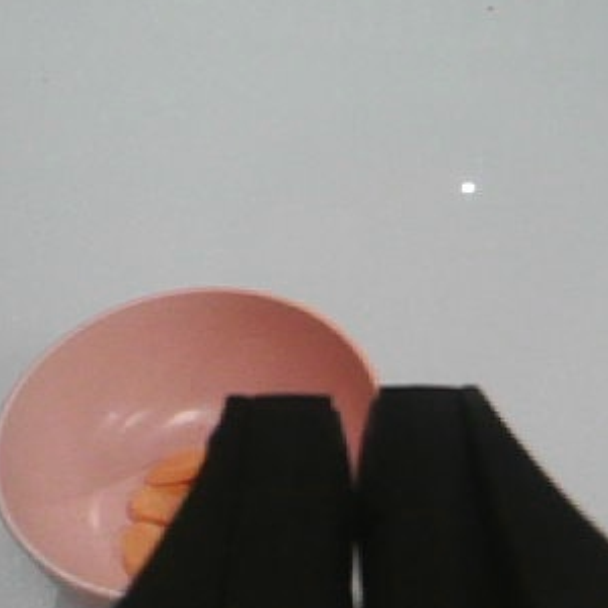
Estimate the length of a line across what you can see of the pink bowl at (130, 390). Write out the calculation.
Real size ≈ 13.1 cm
Edge pixels: (3, 515), (332, 326)
Size in the image = √((332 − 3)² + (515 − 326)²) = 379 px
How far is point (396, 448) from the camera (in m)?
0.102
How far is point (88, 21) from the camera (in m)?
0.695
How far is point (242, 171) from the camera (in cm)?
54.8
